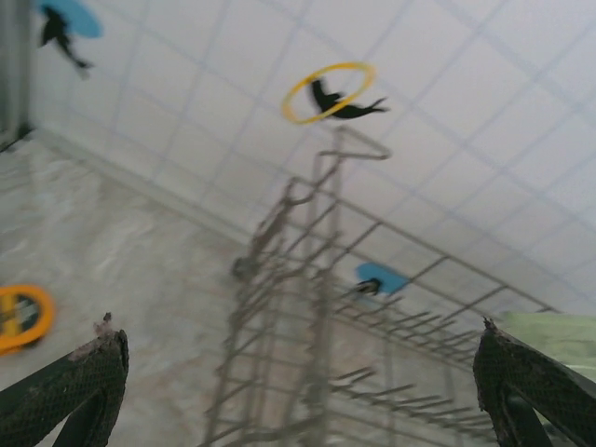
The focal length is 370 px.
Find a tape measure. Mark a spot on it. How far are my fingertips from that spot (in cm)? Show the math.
Where the fingertips would meet: at (302, 350), depth ≈ 9.6 cm
Tape measure: at (28, 311), depth ≈ 32.9 cm
Forward = object depth - fingertip depth = 32.9 - 9.6 = 23.3 cm
Right of the fingertips ≈ -24.6 cm
Down from the fingertips ≈ 4.6 cm
Total distance = sqrt(forward^2 + right^2 + down^2) = sqrt(23.3^2 + (-24.6)^2 + 4.6^2) = 34.2 cm
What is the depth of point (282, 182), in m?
0.497
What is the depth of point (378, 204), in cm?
49.5
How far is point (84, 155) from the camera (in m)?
0.497
